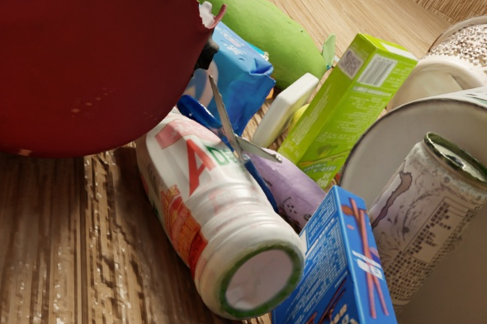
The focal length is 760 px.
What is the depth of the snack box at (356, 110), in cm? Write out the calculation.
Opposite edges: (391, 42), (301, 169)
Actual size across the view ≈ 13.9 cm
Size in pixels = sqrt((391 - 301)^2 + (169 - 42)^2) = 156 px
Distance from the camera = focal length * actual size / size in pixels = 760 * 13.9 / 156 = 67.7 cm
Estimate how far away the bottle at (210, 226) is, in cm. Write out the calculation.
Opposite edges: (146, 134), (280, 303)
Actual size across the view ≈ 14.7 cm
Size in pixels = sqrt((280 - 146)^2 + (303 - 134)^2) = 216 px
Distance from the camera = focal length * actual size / size in pixels = 760 * 14.7 / 216 = 51.7 cm
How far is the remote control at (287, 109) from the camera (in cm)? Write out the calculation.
Opposite edges: (310, 73), (255, 144)
Actual size across the view ≈ 9.3 cm
Size in pixels = sqrt((310 - 255)^2 + (144 - 73)^2) = 90 px
Distance from the camera = focal length * actual size / size in pixels = 760 * 9.3 / 90 = 78.5 cm
